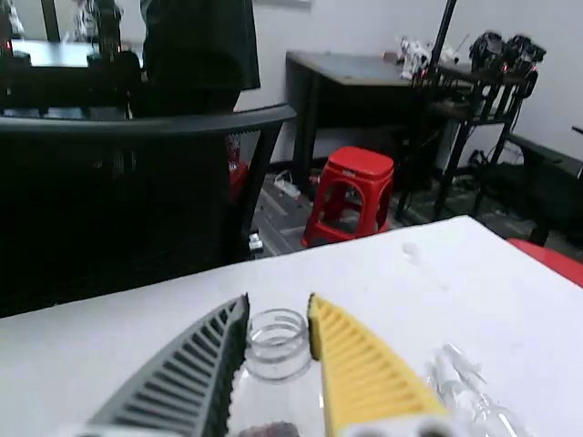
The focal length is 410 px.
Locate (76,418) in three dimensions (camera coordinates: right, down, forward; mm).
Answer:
(-188, 173, 359)

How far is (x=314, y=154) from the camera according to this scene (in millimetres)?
2547

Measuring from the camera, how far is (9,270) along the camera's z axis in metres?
0.576

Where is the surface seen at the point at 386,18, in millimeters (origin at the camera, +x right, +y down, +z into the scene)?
(563, -1194, 2453)

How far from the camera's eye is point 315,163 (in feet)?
8.516

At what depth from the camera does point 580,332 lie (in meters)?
0.524

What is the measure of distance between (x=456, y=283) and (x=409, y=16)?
2.385m

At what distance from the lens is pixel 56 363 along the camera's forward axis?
40.4 cm

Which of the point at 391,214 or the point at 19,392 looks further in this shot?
the point at 391,214

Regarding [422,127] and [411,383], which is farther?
[422,127]

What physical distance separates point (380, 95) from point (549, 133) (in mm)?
969

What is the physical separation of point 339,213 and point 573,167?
1.030m

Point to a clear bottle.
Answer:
(275,353)

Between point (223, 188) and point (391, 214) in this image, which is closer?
point (223, 188)

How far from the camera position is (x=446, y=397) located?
1.371 feet

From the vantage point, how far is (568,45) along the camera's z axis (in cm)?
218.7

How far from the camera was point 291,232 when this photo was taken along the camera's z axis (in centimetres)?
202.5

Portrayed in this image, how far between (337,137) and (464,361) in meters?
2.217
